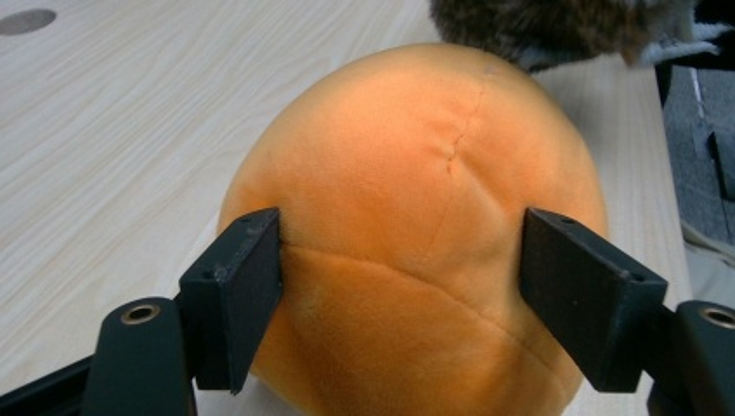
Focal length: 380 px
So how far away from us is the ball at (416,189) in this picture?
Options: 13 centimetres | 9 centimetres

9 centimetres

Measure the straight-line distance from the ball at (416,189) to point (65,52).
Options: 18 centimetres | 10 centimetres | 5 centimetres | 35 centimetres

35 centimetres

Which is nearest the camera out of point (524,399) and point (581,99)?
Options: point (581,99) | point (524,399)

point (524,399)

Tell me how far it is between point (524,399) and point (399,394).
Options: 5 centimetres | 10 centimetres | 3 centimetres | 7 centimetres

3 centimetres

point (65,52) or point (73,290) nearer to camera
Options: point (73,290) | point (65,52)

point (73,290)

How much extra depth does point (257,56) have over point (399,394)?
Options: 20 centimetres | 35 centimetres

20 centimetres

